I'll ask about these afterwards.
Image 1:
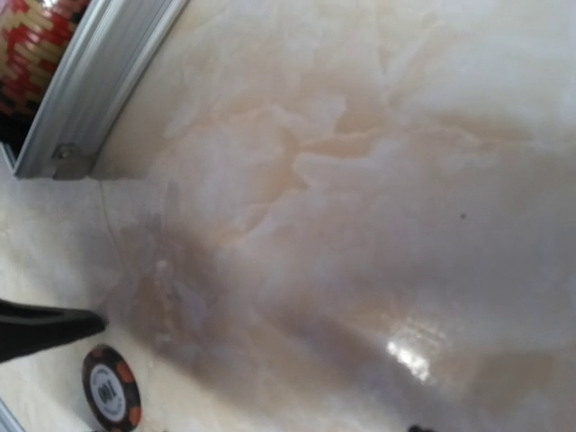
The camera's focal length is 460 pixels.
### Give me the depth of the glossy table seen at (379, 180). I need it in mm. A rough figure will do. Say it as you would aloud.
One hundred seventeen millimetres.

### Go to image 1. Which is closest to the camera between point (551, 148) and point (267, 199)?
Point (551, 148).

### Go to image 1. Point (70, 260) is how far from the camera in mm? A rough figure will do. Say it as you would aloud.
Two hundred millimetres.

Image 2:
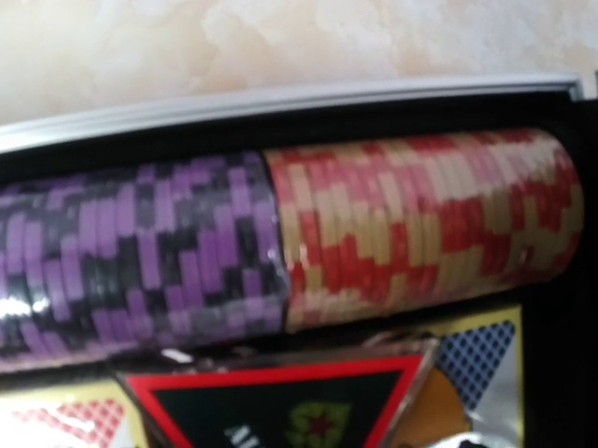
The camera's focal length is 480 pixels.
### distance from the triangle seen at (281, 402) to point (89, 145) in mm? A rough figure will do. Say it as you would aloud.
Sixty-four millimetres.

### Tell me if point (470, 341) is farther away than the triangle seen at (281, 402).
Yes.

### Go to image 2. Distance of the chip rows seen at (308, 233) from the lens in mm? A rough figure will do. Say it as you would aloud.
Eighty-six millimetres.

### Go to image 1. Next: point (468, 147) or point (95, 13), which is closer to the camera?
Point (468, 147).

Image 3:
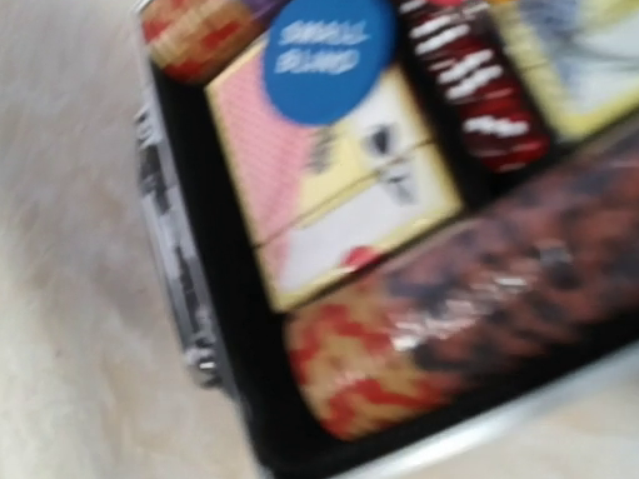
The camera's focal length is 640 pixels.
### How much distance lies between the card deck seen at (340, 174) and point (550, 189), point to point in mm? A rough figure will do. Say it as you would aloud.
Sixty-eight millimetres.

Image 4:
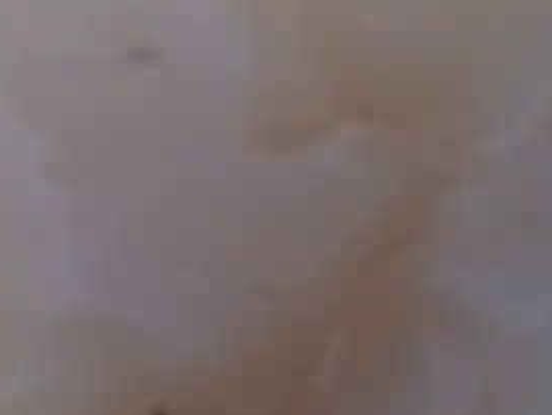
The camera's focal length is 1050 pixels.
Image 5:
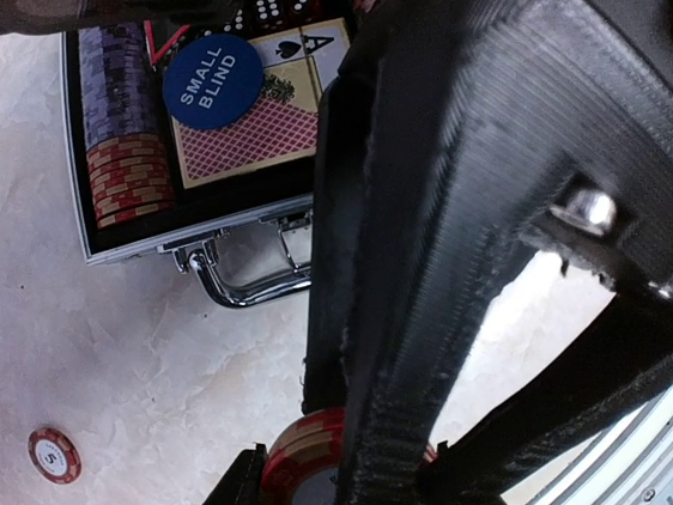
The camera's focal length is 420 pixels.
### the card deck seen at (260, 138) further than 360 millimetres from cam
No.

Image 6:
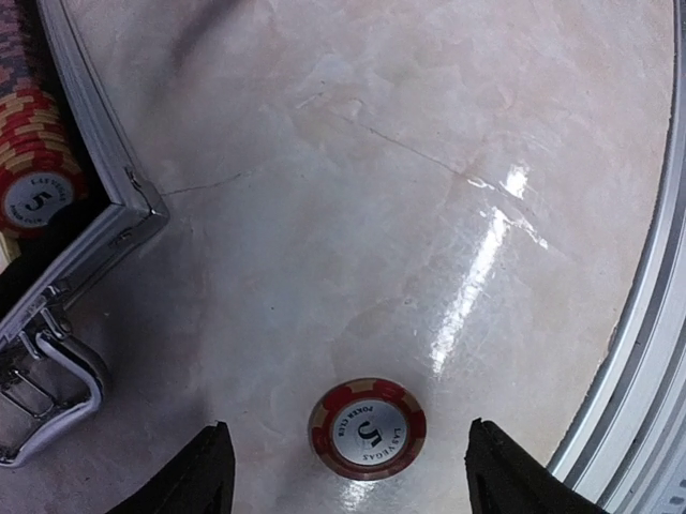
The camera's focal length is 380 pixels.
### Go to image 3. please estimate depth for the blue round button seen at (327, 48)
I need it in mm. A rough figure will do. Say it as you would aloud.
One hundred ninety-two millimetres.

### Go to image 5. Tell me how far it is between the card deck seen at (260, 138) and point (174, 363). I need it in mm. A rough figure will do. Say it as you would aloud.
One hundred twenty-five millimetres.

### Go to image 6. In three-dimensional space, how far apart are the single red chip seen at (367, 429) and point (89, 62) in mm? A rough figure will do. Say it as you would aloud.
One hundred eighty-seven millimetres.

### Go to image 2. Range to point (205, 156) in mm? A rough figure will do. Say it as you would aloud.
Ninety-five millimetres.

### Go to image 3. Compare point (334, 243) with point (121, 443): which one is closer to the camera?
Point (334, 243).

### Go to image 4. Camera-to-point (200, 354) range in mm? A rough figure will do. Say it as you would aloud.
Eighty-four millimetres.

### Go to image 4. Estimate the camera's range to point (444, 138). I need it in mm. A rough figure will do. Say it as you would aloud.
Eighty-three millimetres.

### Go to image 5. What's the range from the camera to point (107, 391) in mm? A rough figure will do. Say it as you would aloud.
Two hundred eleven millimetres.

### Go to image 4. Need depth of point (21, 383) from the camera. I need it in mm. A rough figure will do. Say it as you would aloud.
Eighty-three millimetres.

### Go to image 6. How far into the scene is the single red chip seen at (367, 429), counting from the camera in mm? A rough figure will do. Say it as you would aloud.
One hundred twenty-two millimetres.

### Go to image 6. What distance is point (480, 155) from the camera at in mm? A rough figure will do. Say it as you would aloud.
One hundred twenty-seven millimetres.

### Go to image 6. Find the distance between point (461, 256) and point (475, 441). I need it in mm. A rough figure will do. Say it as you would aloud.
Sixty-two millimetres.

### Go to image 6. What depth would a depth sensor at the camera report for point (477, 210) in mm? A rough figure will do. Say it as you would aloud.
One hundred twenty-six millimetres.

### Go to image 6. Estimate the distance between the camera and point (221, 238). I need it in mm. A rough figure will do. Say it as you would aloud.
One hundred twenty-five millimetres.

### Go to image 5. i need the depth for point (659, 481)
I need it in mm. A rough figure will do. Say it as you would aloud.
Two hundred seven millimetres.

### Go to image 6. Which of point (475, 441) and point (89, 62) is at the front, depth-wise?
Point (475, 441).

